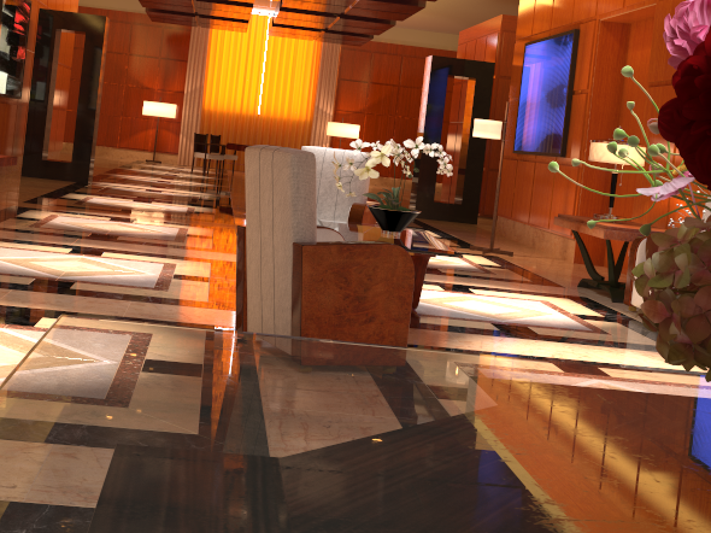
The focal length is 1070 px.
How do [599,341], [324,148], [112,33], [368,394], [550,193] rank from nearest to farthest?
[368,394] < [599,341] < [324,148] < [550,193] < [112,33]

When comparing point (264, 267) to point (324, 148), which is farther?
point (324, 148)

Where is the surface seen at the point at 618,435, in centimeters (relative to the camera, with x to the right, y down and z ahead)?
(27, 17, 114)

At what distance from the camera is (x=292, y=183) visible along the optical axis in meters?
4.53

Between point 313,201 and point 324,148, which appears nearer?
point 313,201

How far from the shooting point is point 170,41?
87.8 ft

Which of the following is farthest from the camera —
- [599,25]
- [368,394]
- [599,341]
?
[599,25]

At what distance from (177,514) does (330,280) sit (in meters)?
3.80

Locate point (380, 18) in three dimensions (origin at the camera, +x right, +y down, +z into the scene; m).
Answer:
(0.46, -4.54, 19.31)

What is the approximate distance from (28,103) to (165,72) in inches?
427

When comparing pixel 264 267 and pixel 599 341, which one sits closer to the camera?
pixel 264 267

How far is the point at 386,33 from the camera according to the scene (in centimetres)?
2747

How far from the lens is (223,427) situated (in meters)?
0.98

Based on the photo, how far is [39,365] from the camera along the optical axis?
1.13 meters

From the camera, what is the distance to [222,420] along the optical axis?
3.31 feet

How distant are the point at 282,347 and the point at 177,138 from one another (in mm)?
26322

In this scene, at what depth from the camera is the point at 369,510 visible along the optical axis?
32.1 inches

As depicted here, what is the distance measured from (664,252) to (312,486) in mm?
321

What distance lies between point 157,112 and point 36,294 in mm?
20606

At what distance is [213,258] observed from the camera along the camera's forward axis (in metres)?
8.40

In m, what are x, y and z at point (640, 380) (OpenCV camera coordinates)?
(0.38, 0.15, 1.45)

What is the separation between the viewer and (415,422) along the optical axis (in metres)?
1.09

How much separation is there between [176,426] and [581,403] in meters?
0.51
